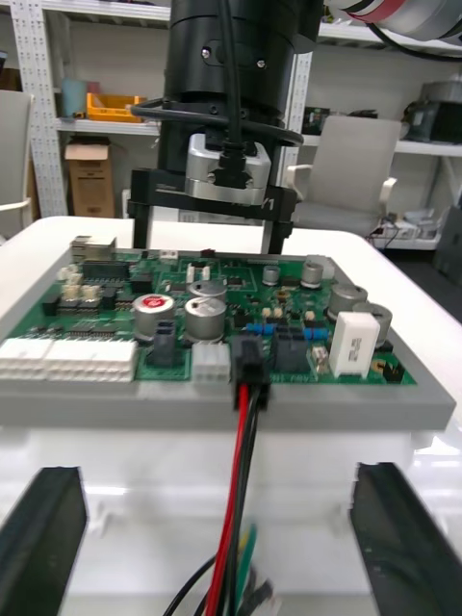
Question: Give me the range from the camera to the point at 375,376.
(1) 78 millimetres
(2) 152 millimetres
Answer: 2

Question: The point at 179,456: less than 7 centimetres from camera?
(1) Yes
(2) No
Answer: 2

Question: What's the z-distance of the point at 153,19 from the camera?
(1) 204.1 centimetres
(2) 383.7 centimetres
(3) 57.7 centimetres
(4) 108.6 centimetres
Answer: 1

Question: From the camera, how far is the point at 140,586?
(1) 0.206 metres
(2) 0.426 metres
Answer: 1

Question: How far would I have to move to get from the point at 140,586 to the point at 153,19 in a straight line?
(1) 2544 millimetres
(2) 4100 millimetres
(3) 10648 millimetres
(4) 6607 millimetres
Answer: 1

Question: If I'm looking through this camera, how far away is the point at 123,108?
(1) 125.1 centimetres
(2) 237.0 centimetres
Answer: 2

